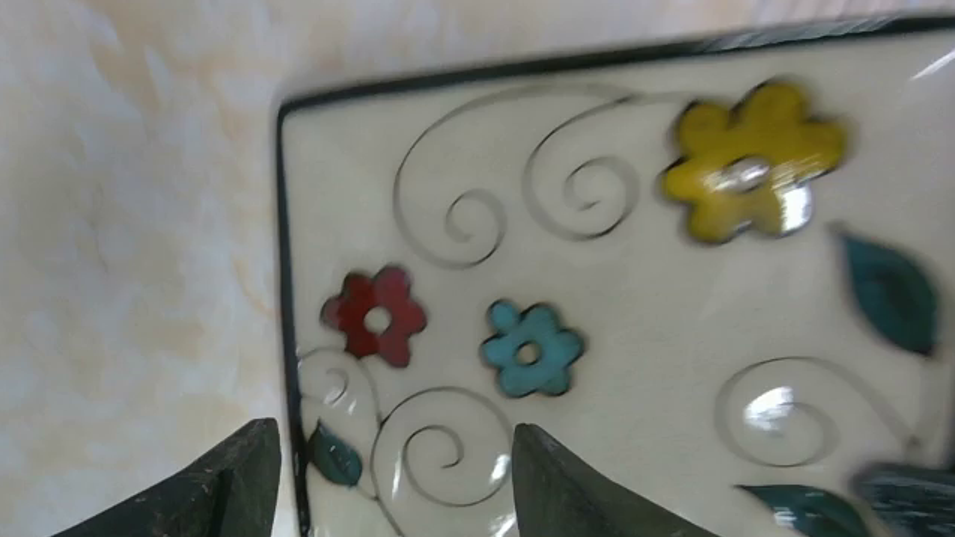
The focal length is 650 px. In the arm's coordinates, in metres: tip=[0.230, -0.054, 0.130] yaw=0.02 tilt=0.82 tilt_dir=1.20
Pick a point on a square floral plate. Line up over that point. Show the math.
Square floral plate: pixel (633, 250)
Spot straight below the gripper: (280, 371)
Gap right in the image: about 0.096 m
Gap up in the image: about 0.046 m
Image right, in the arm's axes = (cos(yaw), sin(yaw)) = (cos(0.02), sin(0.02)) = (1.000, 0.020)
Image up, in the arm's axes = (-sin(yaw), cos(yaw)) = (-0.020, 1.000)
Move = gap right * image right + gap up * image up = 0.096 * (1.000, 0.020) + 0.046 * (-0.020, 1.000) = (0.095, 0.048) m
Goal = tip + move = (0.230, -0.054) + (0.095, 0.048) = (0.325, -0.006) m
Distance to move = sqrt(0.095^2 + 0.048^2) = 0.106 m
Lined up before the move (within 0.02 m)? 0.106 >= 0.02, so no
